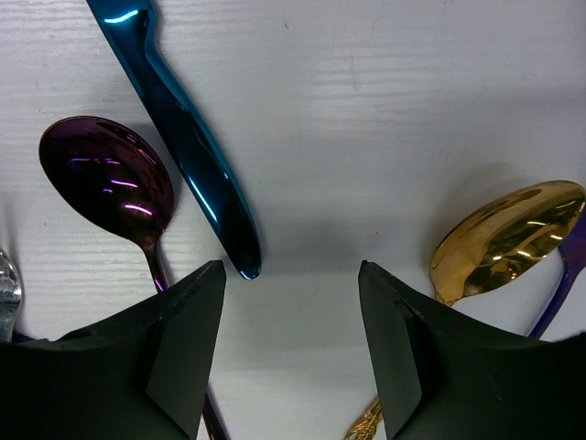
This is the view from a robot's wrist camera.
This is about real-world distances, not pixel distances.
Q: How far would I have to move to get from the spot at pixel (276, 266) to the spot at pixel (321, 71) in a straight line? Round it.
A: 8 cm
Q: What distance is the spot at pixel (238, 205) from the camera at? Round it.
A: 14 cm
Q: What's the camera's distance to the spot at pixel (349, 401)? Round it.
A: 19 cm
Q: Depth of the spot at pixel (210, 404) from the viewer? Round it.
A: 18 cm
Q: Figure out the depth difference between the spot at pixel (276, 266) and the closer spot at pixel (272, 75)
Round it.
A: 3 cm
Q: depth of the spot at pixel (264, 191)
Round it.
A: 14 cm
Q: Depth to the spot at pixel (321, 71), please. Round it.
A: 13 cm
